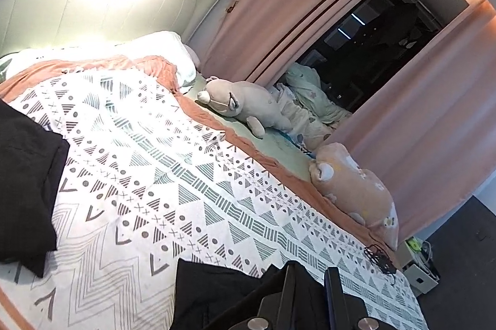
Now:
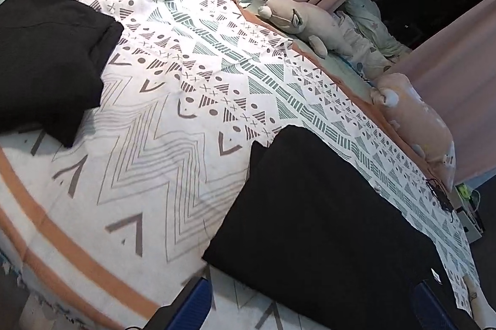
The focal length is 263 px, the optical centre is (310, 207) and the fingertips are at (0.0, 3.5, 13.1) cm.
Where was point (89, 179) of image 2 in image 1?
[60, 307]
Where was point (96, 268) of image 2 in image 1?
out of view
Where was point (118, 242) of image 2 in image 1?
out of view
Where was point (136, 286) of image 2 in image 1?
out of view
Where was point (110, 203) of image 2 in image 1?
[77, 324]
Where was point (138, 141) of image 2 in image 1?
[88, 272]
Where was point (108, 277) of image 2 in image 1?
out of view
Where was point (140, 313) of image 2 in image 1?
out of view
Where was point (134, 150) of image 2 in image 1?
[86, 280]
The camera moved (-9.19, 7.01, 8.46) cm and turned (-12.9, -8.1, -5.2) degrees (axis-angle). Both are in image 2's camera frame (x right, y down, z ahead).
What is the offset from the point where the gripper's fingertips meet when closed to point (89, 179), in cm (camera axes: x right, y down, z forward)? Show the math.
In image 1: (60, 307)
Lens distortion: too large to triangulate
Depth ≈ 16.6 cm
Right of the camera ≈ -19.0 cm
Down from the camera ≈ -2.4 cm
From the fingertips = (right, down, depth) - fingertips = (-19.0, -2.4, 16.6) - (0.0, 3.5, 13.1) = (-19.0, -5.9, 3.5) cm
If I closed now, would that point be between the fingertips? no
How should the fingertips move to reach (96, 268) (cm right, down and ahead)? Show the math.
In image 1: out of view, so can't triangulate
Depth ≈ 14.3 cm
Right of the camera ≈ -15.9 cm
Down from the camera ≈ 4.6 cm
From the fingertips = (right, down, depth) - fingertips = (-15.9, 4.6, 14.3) - (0.0, 3.5, 13.1) = (-15.9, 1.1, 1.2) cm
If I closed now, would that point be between the fingertips? no
